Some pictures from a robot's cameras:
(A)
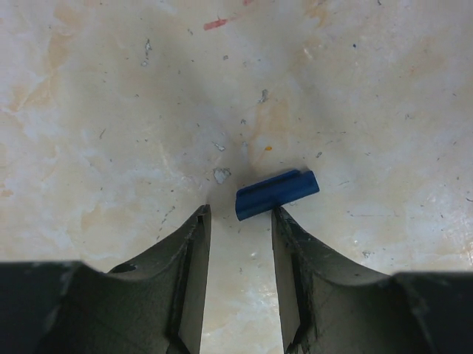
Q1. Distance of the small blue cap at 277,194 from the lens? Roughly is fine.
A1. About 5 inches

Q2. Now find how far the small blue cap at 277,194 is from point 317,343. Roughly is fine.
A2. About 3 inches

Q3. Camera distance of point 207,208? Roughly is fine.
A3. About 6 inches

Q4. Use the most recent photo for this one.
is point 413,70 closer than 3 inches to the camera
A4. No

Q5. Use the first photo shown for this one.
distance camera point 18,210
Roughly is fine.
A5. About 6 inches

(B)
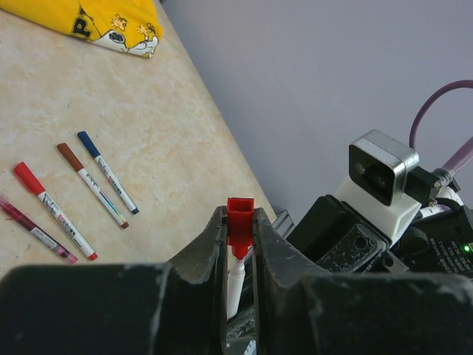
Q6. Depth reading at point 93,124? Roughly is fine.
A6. About 17 inches

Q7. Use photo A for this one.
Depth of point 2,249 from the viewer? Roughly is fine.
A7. About 7 inches

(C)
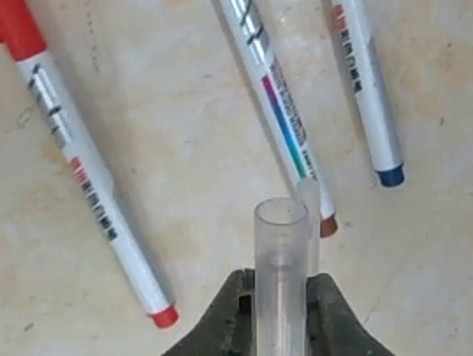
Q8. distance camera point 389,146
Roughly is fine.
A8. About 9 inches

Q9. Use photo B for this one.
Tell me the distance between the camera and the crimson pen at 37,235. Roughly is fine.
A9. About 12 inches

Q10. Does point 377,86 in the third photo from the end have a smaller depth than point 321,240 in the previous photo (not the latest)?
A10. Yes

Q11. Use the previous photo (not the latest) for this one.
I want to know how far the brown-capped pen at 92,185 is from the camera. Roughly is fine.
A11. About 15 inches

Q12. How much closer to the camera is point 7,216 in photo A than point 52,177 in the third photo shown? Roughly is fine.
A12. 2 inches

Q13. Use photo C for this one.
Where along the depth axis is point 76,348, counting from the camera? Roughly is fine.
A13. About 10 inches

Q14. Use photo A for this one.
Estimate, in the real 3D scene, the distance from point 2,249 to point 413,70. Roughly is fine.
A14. About 10 inches

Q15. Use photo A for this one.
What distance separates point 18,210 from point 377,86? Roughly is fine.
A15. About 8 inches

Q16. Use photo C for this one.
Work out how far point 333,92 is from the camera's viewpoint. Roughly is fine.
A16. About 9 inches

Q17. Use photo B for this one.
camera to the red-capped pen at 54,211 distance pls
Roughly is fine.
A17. About 13 inches

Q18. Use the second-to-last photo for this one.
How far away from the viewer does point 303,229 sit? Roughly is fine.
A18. About 9 inches

